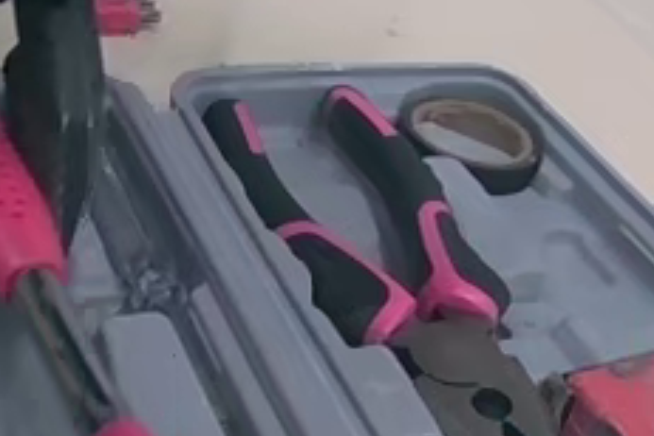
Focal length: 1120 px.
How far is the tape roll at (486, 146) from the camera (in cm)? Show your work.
Actual size ≈ 4.3 cm
Opposite edges: (414, 101), (532, 174)
Size in the image = √((532 − 414)² + (174 − 101)²) = 139 px
Distance from the camera = focal length × actual size / size in the image = 1120 × 4.3 / 139 = 34.6 cm
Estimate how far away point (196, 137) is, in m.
0.29
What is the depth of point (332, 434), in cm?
21.5
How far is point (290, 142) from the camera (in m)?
0.32
